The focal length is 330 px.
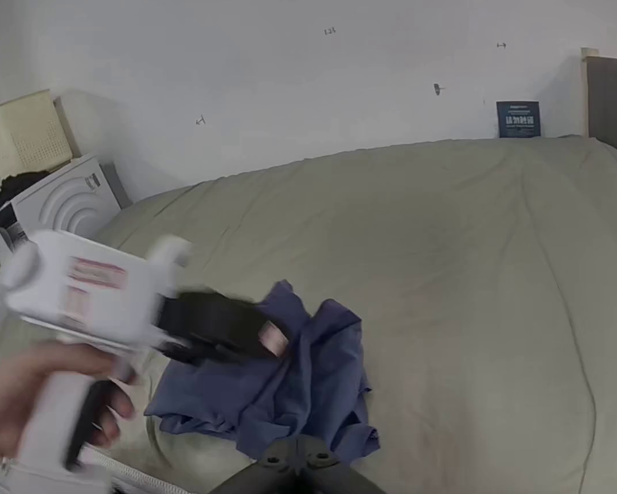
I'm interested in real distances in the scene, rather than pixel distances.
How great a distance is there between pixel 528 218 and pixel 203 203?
3.000 ft

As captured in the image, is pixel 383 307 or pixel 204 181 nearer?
pixel 383 307

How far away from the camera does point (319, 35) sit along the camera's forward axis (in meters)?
1.08

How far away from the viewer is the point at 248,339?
0.23 metres

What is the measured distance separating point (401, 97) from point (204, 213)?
0.83 metres

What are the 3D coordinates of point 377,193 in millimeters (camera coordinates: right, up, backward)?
(157, 126, -734)

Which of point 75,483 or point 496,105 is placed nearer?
point 75,483

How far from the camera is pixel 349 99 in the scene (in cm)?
118.3

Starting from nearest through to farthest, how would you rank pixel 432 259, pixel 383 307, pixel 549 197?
1. pixel 383 307
2. pixel 432 259
3. pixel 549 197

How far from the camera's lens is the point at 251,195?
0.96 m

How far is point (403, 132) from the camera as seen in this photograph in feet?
3.92

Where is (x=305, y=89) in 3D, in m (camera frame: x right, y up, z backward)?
(-0.008, 0.621, -1.202)

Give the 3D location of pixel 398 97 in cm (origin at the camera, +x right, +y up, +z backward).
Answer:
(33.6, 57.1, -113.7)

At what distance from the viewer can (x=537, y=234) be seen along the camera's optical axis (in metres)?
0.45

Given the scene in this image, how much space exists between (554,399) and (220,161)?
57.92 inches

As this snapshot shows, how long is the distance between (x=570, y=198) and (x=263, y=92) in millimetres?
1130

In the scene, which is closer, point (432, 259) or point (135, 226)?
point (432, 259)

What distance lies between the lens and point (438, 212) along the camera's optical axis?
0.59 m

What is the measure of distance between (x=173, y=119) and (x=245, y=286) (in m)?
1.21

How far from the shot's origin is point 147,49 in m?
1.22

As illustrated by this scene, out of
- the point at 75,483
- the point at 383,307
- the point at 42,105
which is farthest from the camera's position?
the point at 42,105

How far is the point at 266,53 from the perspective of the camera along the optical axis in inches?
45.56

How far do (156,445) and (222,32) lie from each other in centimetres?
140.4
